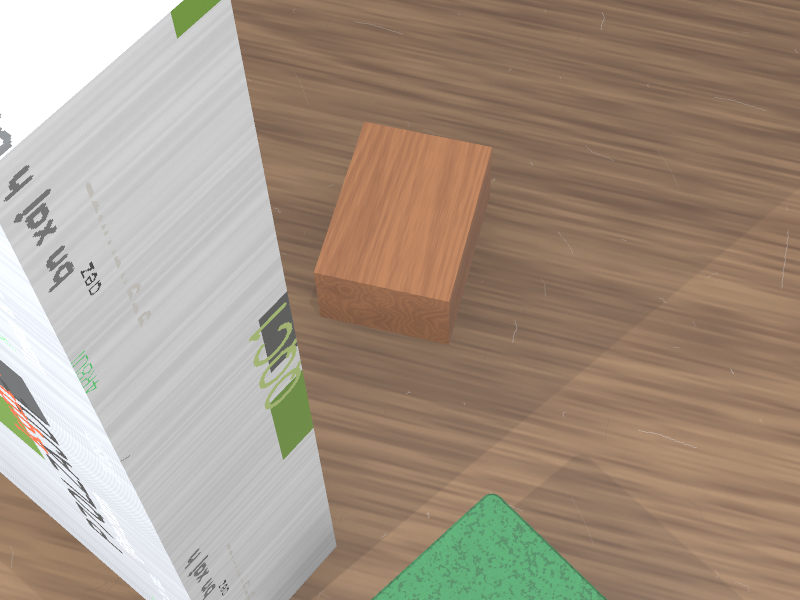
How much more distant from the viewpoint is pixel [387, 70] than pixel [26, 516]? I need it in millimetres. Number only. 91
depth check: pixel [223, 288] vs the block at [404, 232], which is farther block at [404, 232]
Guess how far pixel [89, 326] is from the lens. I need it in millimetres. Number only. 279
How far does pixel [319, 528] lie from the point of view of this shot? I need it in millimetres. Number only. 474
